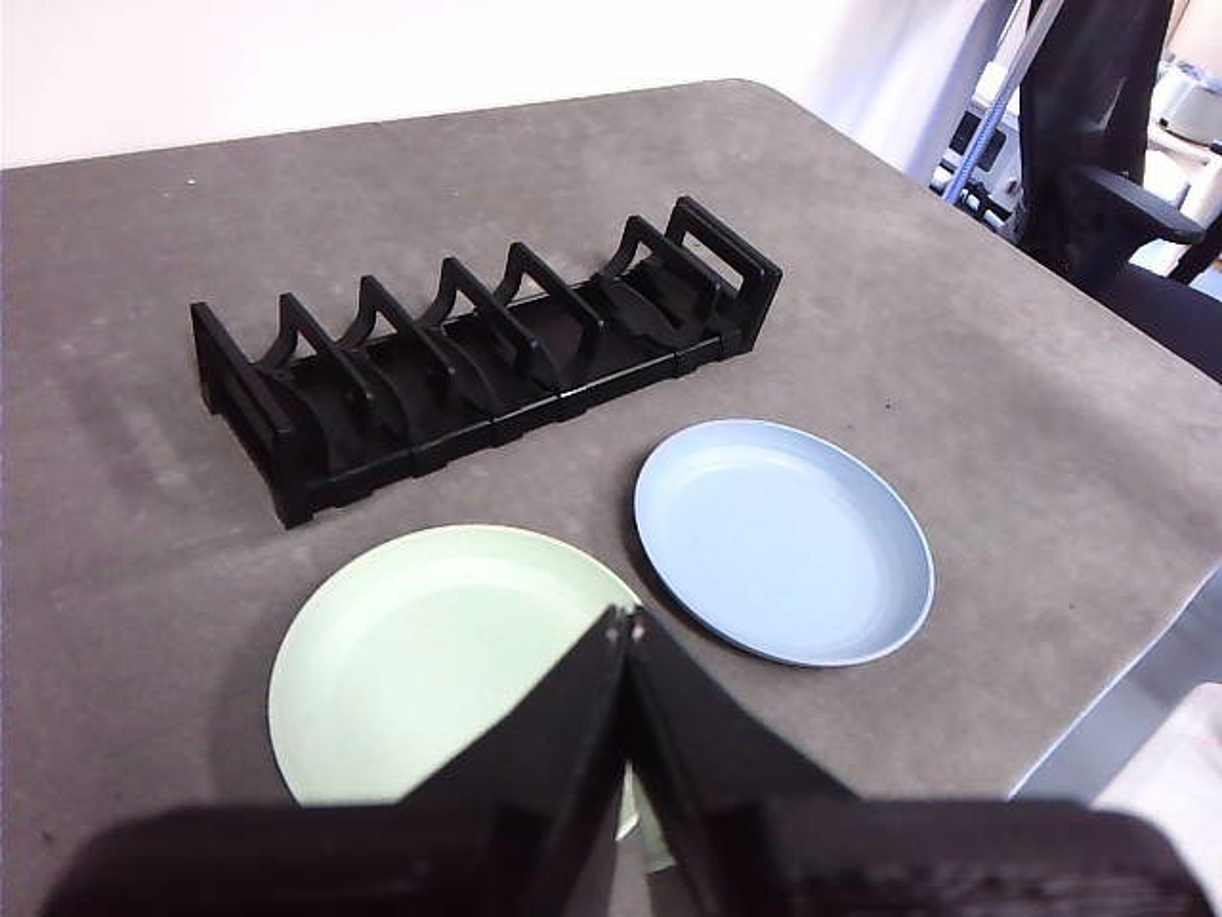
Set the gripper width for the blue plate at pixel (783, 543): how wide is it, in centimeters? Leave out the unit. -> 20.2
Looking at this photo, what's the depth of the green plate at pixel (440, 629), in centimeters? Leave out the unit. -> 47.7
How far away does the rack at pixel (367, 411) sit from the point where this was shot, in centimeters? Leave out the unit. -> 49.6
